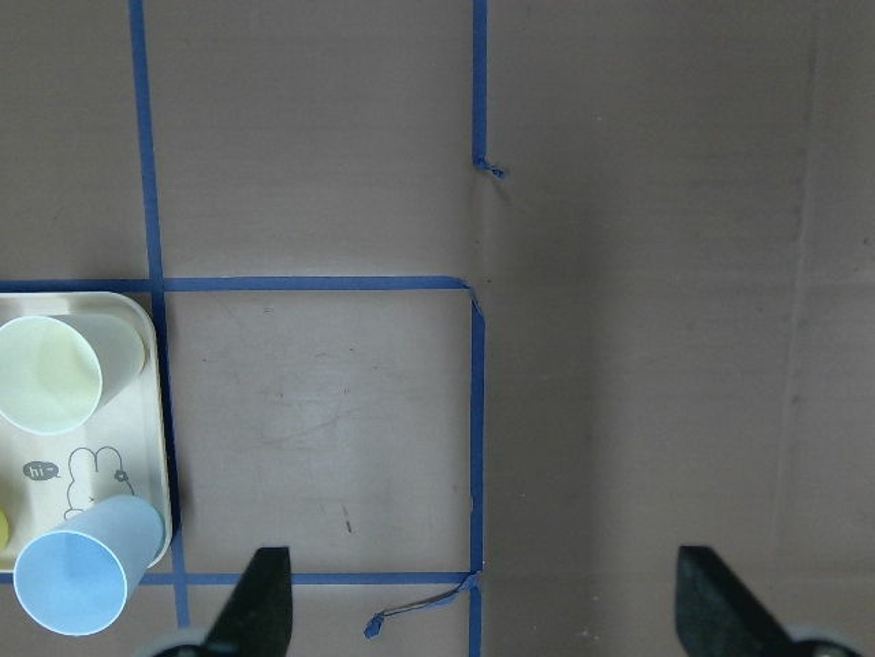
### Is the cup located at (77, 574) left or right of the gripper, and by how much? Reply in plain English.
Best guess: 28.3 cm to the left.

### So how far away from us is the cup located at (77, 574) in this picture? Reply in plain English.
Estimated at 46.7 cm.

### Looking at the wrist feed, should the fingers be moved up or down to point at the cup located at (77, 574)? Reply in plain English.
It's down.

